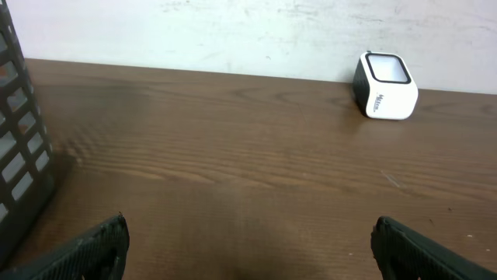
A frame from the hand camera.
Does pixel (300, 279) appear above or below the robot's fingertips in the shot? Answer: Pixel (300, 279) appears below the robot's fingertips in the shot.
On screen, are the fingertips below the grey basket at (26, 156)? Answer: Yes.
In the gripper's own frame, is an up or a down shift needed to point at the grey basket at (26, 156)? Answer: You'd move down.
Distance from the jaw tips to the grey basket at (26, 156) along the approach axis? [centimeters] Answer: The grey basket at (26, 156) is 15.1 cm ahead.
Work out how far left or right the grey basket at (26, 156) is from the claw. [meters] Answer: 0.230 m to the left or so.
